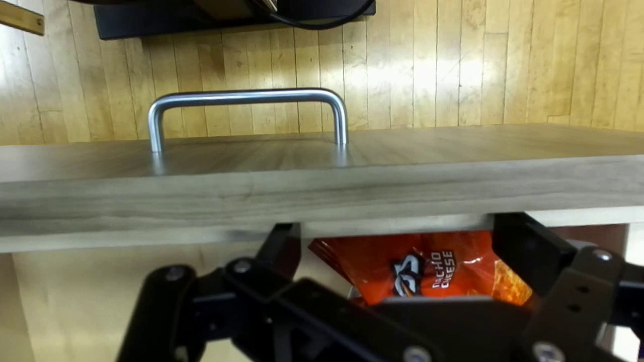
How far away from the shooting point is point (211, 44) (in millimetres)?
885

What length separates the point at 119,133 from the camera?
3.017 ft

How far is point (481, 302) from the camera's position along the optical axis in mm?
92

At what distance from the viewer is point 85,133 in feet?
3.009

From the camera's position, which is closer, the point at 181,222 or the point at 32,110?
the point at 181,222

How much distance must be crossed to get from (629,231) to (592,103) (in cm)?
98.0

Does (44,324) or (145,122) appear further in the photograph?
(145,122)

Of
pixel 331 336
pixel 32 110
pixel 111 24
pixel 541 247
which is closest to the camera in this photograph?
pixel 331 336

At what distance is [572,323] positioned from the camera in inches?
2.98

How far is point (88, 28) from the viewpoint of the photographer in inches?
34.21

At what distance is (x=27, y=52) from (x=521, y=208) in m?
1.119

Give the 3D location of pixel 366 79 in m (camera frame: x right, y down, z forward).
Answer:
(0.100, -0.242, 0.910)

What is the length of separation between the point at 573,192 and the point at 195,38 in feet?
2.984

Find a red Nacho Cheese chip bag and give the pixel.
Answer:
[362,267]

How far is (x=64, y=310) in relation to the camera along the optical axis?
255 millimetres

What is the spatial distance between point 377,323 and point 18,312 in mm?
286

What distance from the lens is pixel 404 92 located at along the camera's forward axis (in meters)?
0.920

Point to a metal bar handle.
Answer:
(246, 97)

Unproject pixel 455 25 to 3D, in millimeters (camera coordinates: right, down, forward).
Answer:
(315, -366, 890)
